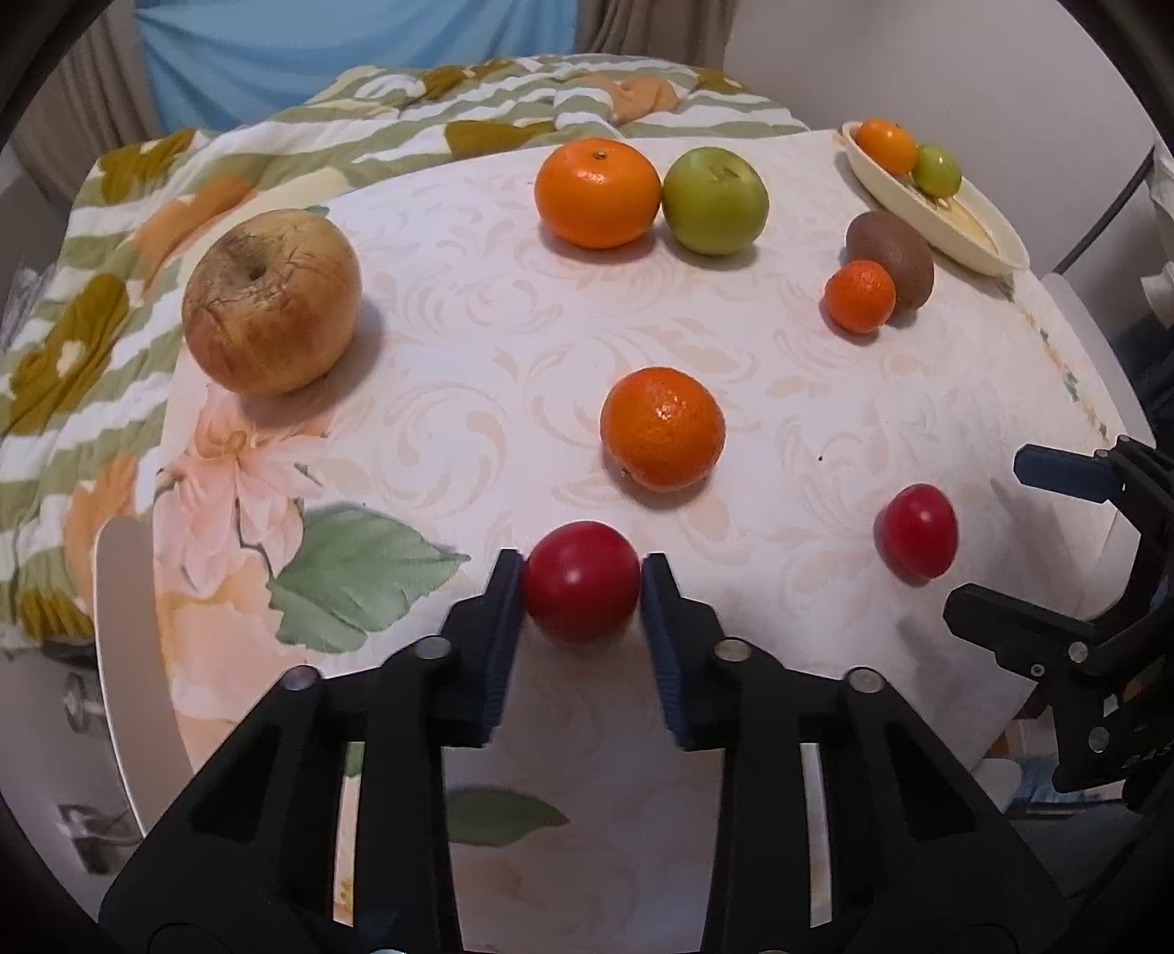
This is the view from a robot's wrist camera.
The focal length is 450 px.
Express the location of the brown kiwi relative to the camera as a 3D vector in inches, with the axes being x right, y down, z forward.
(5.9, -4.2, 6.8)
